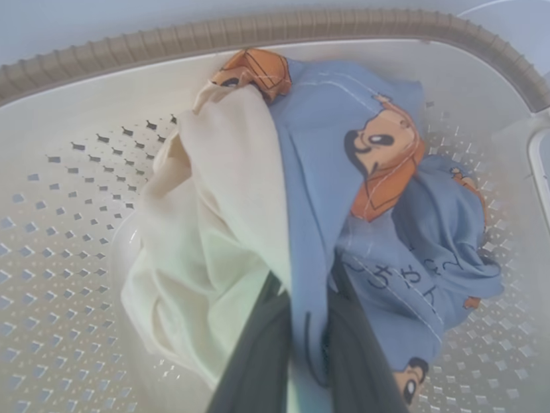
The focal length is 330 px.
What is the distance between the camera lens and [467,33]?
0.149 m

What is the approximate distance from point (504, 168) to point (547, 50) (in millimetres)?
133

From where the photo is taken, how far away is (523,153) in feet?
0.528

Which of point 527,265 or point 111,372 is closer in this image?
point 527,265

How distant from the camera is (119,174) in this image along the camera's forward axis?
0.707 ft

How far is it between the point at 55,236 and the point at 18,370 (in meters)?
0.069

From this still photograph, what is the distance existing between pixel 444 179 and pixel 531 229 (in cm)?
5.6

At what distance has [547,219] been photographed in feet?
0.510

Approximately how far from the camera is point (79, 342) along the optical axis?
0.653 ft

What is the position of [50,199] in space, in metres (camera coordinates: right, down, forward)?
(-0.120, -0.003, 0.189)

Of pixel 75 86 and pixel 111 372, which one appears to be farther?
pixel 111 372

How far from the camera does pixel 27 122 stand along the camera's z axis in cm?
15.4

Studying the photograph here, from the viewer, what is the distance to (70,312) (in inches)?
7.86

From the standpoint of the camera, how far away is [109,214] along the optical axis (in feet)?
0.758

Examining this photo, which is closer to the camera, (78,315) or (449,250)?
(449,250)

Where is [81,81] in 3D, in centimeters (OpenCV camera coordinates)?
(-8.3, -5.4, 15.2)

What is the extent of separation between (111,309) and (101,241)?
4.6 centimetres

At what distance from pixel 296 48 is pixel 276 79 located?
0.077 feet

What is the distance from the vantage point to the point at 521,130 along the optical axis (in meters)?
0.158

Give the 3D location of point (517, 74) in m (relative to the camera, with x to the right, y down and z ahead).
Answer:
(0.120, -0.066, 0.147)

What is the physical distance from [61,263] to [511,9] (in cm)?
29.9
